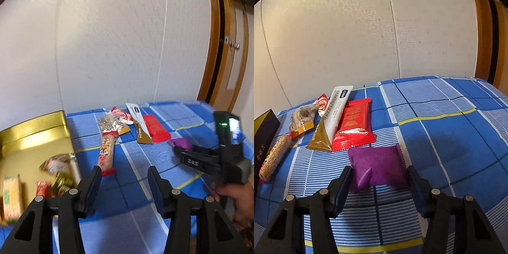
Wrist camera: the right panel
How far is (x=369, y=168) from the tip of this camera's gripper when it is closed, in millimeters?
24

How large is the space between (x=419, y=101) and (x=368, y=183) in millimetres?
177

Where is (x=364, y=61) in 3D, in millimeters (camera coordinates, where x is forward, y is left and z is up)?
(309, 48, 192)

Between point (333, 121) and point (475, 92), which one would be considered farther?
point (475, 92)

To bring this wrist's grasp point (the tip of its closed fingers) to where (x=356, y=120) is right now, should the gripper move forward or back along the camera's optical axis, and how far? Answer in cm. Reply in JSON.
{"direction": "forward", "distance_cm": 5.1}

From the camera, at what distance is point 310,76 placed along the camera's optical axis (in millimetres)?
299

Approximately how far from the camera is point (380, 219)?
8.7cm

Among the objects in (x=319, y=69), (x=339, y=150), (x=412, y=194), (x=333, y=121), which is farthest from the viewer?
(x=319, y=69)

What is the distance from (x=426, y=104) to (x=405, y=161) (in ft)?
0.415

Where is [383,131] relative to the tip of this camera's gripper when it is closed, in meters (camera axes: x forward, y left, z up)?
(0.048, -0.005, 0.040)

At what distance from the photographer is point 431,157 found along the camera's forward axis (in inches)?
5.12

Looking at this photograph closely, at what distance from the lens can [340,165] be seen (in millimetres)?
139

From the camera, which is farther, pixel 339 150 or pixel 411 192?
pixel 339 150

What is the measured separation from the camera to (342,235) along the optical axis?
75 millimetres

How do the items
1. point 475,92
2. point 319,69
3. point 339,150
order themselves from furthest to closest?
point 319,69, point 475,92, point 339,150

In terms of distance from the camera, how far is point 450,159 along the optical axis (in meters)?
0.123

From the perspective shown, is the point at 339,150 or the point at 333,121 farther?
the point at 333,121

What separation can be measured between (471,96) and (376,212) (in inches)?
11.88

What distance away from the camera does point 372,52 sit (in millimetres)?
295

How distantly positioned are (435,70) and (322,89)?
15.13 inches

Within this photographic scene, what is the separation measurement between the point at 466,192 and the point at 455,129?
0.096 m

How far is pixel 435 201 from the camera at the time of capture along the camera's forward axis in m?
0.064

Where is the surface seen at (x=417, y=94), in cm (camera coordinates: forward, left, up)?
(24.0, -7.8, 6.9)

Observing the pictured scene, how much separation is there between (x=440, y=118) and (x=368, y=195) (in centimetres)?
15.4

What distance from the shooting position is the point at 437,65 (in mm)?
344

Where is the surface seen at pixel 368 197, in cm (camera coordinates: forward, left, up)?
(10.6, 1.2, -7.0)

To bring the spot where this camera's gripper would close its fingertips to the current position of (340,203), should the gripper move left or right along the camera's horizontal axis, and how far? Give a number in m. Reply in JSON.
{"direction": "left", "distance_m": 0.029}
